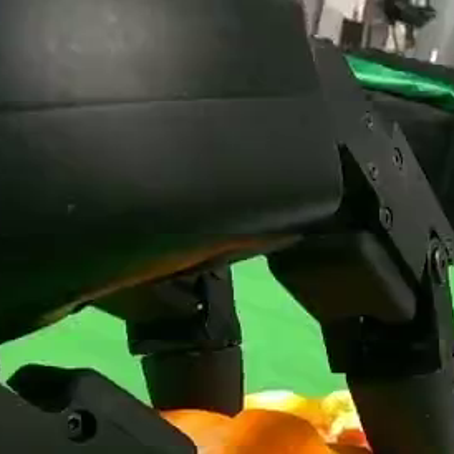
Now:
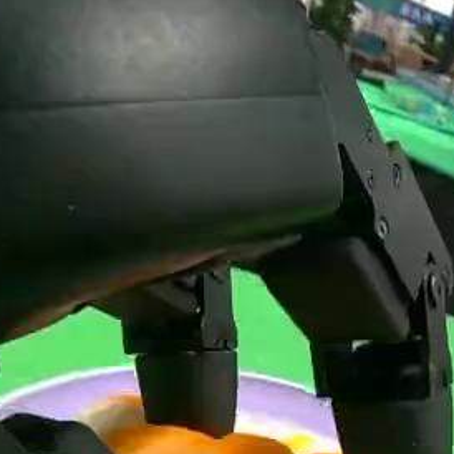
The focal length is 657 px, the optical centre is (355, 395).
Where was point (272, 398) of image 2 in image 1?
out of view
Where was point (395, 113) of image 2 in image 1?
out of view
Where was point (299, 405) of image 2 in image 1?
out of view
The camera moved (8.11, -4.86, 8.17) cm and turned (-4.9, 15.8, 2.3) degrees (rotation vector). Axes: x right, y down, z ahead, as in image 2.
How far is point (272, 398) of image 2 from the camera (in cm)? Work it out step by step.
Same point in image 1: out of view, so can't triangulate
Depth ≈ 27.5 cm
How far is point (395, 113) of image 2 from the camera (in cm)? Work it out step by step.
Same point in image 1: out of view, so can't triangulate
Depth ≈ 90.1 cm
